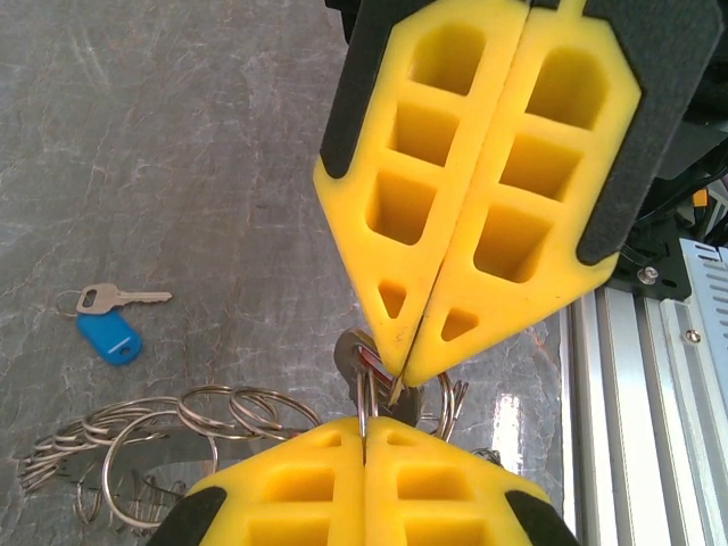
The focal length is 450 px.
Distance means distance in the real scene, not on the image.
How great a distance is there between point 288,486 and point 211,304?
22.9 centimetres

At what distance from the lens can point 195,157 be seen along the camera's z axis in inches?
14.13

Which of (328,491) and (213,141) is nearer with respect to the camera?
(328,491)

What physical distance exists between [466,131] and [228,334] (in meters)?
0.235

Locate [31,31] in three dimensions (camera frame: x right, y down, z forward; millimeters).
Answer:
(-318, -236, 432)

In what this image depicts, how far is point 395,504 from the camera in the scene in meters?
0.060

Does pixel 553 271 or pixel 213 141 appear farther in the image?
pixel 213 141

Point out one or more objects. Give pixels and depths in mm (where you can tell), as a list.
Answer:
- keyring [170, 443]
- grey table [170, 137]: 370 mm

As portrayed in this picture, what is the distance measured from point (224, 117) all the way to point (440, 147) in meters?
0.360

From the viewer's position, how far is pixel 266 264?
308 millimetres

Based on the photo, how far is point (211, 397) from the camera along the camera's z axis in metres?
0.257

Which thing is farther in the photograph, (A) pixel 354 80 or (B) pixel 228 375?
(B) pixel 228 375

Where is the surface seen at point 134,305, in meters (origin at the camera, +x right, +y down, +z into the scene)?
(-0.140, 0.020, 0.279)

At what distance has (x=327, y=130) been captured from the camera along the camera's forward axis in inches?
2.95

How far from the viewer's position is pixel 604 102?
65 mm

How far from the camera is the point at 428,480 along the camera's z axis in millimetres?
72

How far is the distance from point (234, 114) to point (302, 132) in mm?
63

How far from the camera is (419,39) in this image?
0.231 feet
